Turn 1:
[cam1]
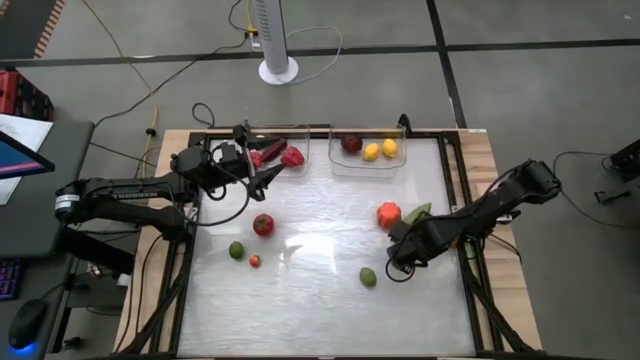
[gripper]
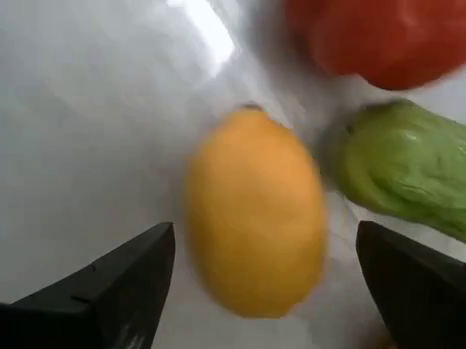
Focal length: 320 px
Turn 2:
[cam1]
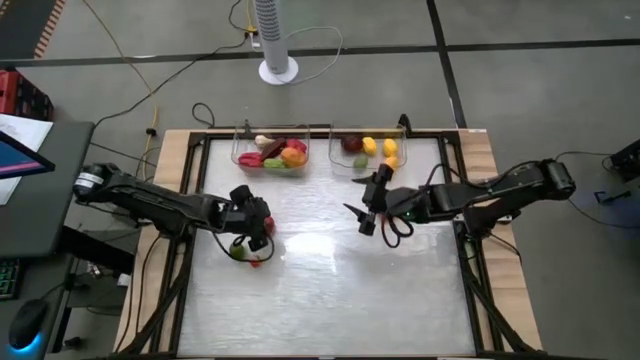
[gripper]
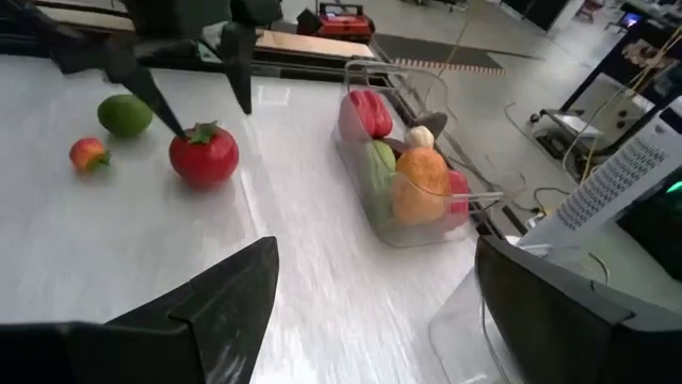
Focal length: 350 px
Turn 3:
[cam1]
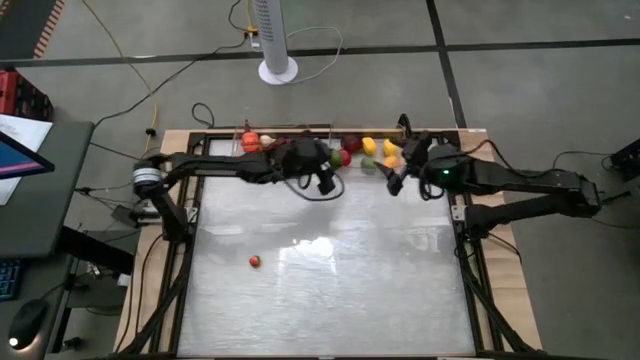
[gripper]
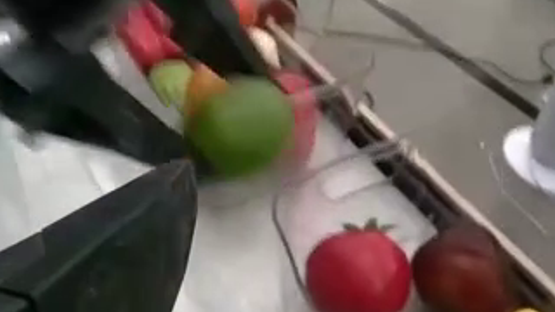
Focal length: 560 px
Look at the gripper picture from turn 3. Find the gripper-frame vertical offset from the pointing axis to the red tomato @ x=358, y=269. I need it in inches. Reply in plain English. Roughly 7.0 in down.
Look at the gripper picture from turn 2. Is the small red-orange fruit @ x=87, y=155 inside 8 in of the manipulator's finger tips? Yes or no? No
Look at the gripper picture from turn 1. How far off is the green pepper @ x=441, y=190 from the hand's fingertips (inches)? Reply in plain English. 2.7 in in a straight line.
